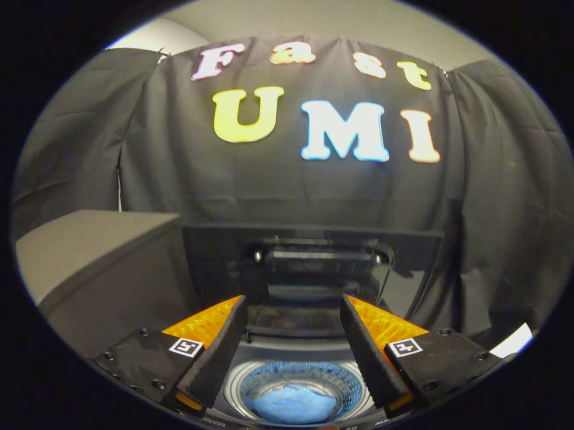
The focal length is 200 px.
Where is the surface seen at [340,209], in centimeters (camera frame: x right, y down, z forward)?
(21.2, -2.7, 75.7)

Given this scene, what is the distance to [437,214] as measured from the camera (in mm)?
726

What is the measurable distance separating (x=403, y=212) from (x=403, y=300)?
0.61 metres

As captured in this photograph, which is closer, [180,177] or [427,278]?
[427,278]

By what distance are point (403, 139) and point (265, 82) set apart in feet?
2.24

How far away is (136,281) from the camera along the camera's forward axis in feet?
0.58

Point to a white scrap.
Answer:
(512, 341)

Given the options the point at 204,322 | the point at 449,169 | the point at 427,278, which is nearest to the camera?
the point at 204,322

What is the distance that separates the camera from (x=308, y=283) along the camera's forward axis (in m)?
0.24

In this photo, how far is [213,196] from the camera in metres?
0.79

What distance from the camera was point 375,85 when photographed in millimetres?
649

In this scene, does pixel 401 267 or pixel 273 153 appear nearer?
pixel 401 267

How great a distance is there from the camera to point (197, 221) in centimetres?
80.2

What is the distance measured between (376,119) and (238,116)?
0.59m

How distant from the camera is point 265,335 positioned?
10.74 inches

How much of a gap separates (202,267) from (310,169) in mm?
606

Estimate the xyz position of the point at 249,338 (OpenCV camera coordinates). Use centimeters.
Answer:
(-7.0, 24.2, 27.0)

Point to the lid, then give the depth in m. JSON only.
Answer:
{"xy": [311, 263], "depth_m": 0.232}

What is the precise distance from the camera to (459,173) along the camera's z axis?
635 mm

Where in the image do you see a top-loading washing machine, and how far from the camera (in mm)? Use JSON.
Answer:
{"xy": [293, 349], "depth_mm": 245}
